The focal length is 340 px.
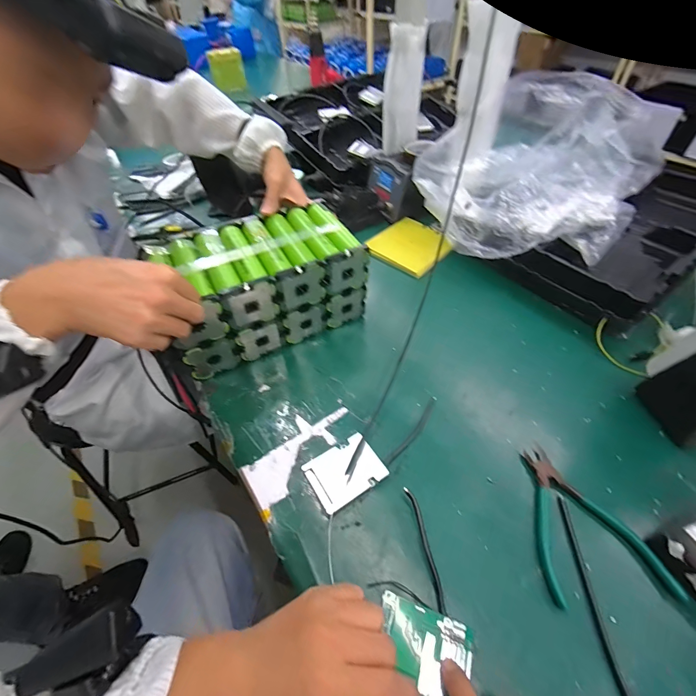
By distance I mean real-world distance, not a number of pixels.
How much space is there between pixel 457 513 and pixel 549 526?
0.090 meters

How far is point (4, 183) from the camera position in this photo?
1.414ft

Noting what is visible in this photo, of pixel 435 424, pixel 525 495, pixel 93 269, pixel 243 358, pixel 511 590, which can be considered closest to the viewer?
pixel 93 269

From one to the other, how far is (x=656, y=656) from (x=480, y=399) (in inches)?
10.65

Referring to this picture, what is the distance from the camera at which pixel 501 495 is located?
37.2cm

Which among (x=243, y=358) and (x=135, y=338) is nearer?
(x=135, y=338)

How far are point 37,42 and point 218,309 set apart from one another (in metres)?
0.301

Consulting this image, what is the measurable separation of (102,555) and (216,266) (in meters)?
0.975

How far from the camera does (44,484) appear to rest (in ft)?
3.209

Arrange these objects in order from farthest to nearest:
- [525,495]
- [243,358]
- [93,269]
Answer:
[243,358] → [525,495] → [93,269]

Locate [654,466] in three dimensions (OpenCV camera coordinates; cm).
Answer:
(34.8, 13.5, 38.7)

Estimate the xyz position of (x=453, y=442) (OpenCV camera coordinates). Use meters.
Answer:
(0.128, 0.115, 0.414)

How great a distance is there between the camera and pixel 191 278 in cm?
40.8

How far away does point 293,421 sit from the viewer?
0.436 meters

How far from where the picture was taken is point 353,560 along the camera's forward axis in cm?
33.5

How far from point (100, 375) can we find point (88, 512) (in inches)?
26.62

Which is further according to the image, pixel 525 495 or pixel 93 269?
pixel 525 495

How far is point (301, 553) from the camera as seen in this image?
338mm

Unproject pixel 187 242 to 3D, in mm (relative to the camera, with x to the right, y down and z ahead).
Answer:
(-216, -143, 459)

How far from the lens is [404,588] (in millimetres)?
317

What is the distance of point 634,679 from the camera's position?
10.76 inches

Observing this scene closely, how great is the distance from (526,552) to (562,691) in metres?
0.097

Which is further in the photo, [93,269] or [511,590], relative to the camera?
[511,590]
